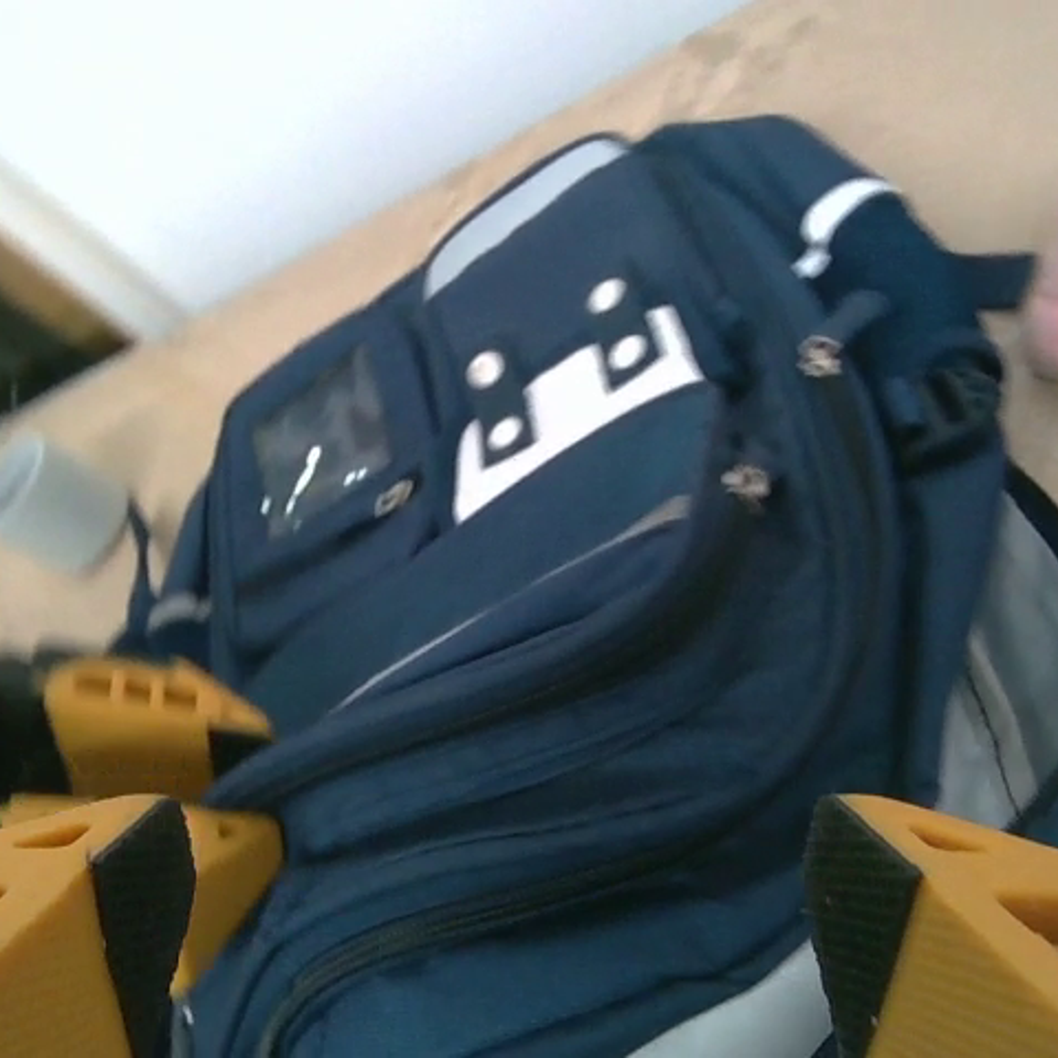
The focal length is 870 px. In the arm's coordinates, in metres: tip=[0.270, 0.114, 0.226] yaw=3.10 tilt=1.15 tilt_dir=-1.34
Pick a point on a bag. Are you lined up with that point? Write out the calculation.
Bag: pixel (536, 759)
Going straight down, the gripper lands at: (896, 1015)
Offset right in the picture: about -0.046 m
Offset up in the picture: about 0.045 m
Picture right, in the arm's axes = (cos(yaw), sin(yaw)) = (cos(3.10), sin(3.10)) = (-0.999, 0.042)
Picture up, in the arm's axes = (-sin(yaw), cos(yaw)) = (-0.042, -0.999)
Move = offset right * picture right + offset up * picture up = -0.046 * (-0.999, 0.042) + 0.045 * (-0.042, -0.999) = (0.044, -0.047) m
Target = tip + move = (0.270, 0.114) + (0.044, -0.047) = (0.314, 0.067) m
Distance to move = sqrt(0.044^2 + (-0.047)^2) = 0.064 m
Lined up (within 0.02 m)? 0.064 >= 0.02, so no
